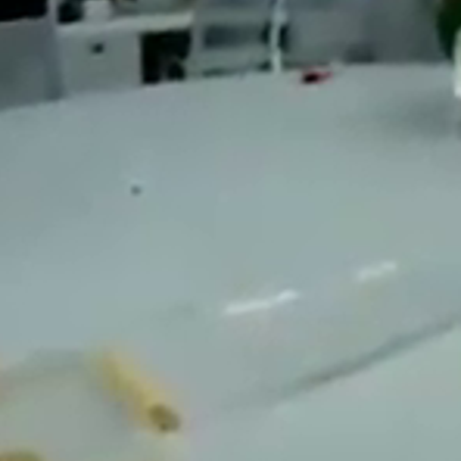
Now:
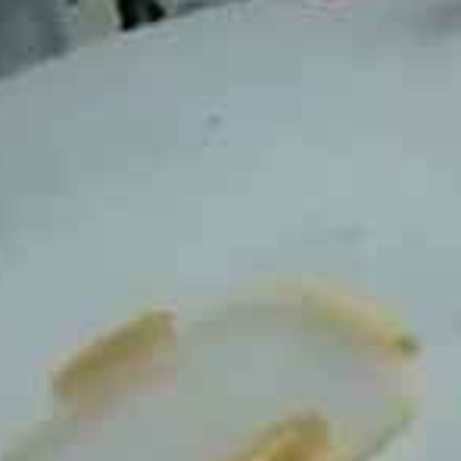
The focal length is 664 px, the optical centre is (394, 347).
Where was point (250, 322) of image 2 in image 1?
[62, 373]
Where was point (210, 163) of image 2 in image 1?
[109, 226]
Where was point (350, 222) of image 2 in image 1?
[194, 298]
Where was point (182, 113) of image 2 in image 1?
[114, 176]
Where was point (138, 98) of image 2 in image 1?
[87, 155]
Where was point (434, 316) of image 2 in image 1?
[219, 394]
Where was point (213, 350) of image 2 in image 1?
[23, 391]
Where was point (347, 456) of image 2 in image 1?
out of view
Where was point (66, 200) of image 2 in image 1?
out of view
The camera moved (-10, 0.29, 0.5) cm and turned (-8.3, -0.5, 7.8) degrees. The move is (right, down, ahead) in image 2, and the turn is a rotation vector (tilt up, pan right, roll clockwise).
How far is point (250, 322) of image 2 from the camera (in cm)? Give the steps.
Match in image 1: (62, 373)
Lens distortion: too large to triangulate
Depth by eye ~ 30.7 cm
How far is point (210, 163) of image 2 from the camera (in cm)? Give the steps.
Match in image 1: (109, 226)
Lens distortion: too large to triangulate
Depth by eye ~ 46.1 cm
